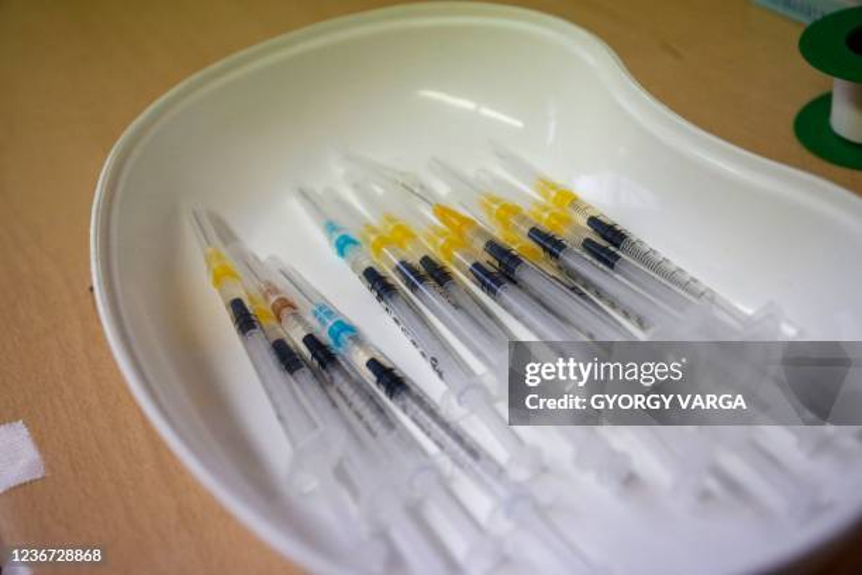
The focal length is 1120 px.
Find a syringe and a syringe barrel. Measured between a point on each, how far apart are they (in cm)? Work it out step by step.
Syringe: at (278, 384), depth ≈ 33.1 cm
Syringe barrel: at (452, 440), depth ≈ 30.8 cm
Offset across the image ≈ 5.3 cm
Depth offset = 33.1 − 30.8 = 2.3 cm
Distance = √(offset across the image² + depth offset²) = √(5.3² + 2.3²) = 5.8 cm
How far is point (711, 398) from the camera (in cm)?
29.8
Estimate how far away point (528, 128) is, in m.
0.410
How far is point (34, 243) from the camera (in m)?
0.385
